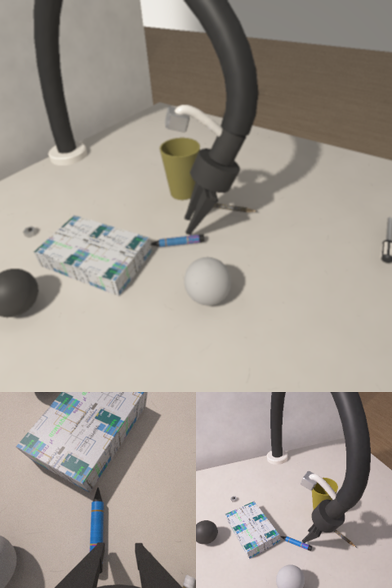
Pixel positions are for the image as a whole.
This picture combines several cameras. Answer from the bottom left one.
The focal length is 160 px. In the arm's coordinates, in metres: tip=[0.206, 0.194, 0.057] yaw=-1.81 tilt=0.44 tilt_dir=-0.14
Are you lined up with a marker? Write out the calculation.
Marker: pixel (96, 521)
Where the gripper would land: (120, 546)
Gap right in the picture ≈ -0.026 m
Gap up in the picture ≈ 0.027 m
Picture right, in the arm's axes = (cos(yaw), sin(yaw)) = (cos(-1.81), sin(-1.81)) = (-0.237, -0.972)
Picture up, in the arm's axes = (-sin(yaw), cos(yaw)) = (0.972, -0.237)
Move = gap right × picture right + gap up × picture up = -0.026 × (-0.237, -0.972) + 0.027 × (0.972, -0.237) = (0.032, 0.019) m
Goal = tip + move = (0.206, 0.194) + (0.032, 0.019) = (0.238, 0.213) m
Distance to move = √(0.032² + 0.019²) = 0.037 m
Lined up (within 0.02 m)? 0.037 ≥ 0.02, so no
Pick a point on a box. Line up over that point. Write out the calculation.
Box: pixel (82, 433)
Where the gripper would land: (120, 546)
Gap right in the picture ≈ -0.046 m
Gap up in the picture ≈ 0.129 m
Picture right, in the arm's axes = (cos(yaw), sin(yaw)) = (cos(-1.81), sin(-1.81)) = (-0.237, -0.972)
Picture up, in the arm's axes = (-sin(yaw), cos(yaw)) = (0.972, -0.237)
Move = gap right × picture right + gap up × picture up = -0.046 × (-0.237, -0.972) + 0.129 × (0.972, -0.237) = (0.136, 0.014) m
Goal = tip + move = (0.206, 0.194) + (0.136, 0.014) = (0.342, 0.208) m
Distance to move = √(0.136² + 0.014²) = 0.137 m
Lined up already (within 0.02 m)? 0.137 ≥ 0.02, so no
